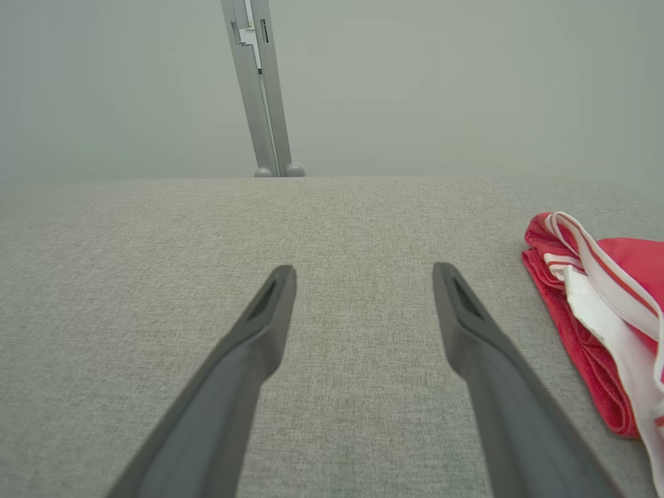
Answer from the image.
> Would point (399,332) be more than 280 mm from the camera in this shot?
No
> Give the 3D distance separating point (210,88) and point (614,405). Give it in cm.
Around 72.3 cm.
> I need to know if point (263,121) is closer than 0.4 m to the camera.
No
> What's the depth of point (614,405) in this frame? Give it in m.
0.162 m.
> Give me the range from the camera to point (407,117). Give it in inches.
25.8 in, roughly.
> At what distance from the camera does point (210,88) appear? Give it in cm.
Point (210,88) sits about 65.1 cm away.
